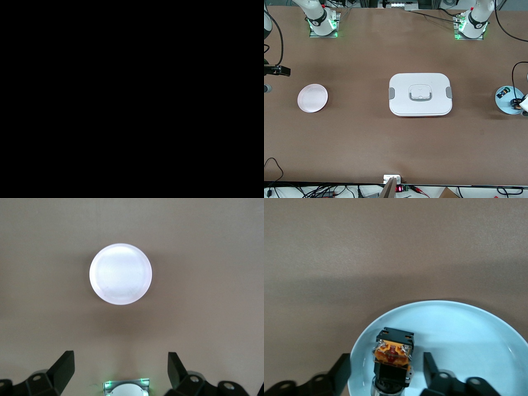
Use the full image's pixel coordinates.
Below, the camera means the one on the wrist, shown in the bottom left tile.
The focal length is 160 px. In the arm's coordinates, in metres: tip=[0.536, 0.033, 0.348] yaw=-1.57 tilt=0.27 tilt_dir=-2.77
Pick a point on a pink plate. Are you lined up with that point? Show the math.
Pink plate: pixel (121, 273)
Where the gripper would land: (116, 276)
Offset right in the image ≈ 0.014 m
Offset up in the image ≈ 0.008 m
Image right, in the arm's axes = (cos(yaw), sin(yaw)) = (cos(-1.57), sin(-1.57)) = (0.001, -1.000)
Image up, in the arm's axes = (-sin(yaw), cos(yaw)) = (1.000, 0.001)
Move = offset right × image right + offset up × image up = 0.014 × (0.001, -1.000) + 0.008 × (1.000, 0.001) = (0.008, -0.014) m
New position = tip + move = (0.536, 0.033) + (0.008, -0.014) = (0.544, 0.019) m
Length of the move = √(0.008² + (-0.014)²) = 0.016 m
Lined up (within 0.02 m)? 0.016 < 0.02, so yes
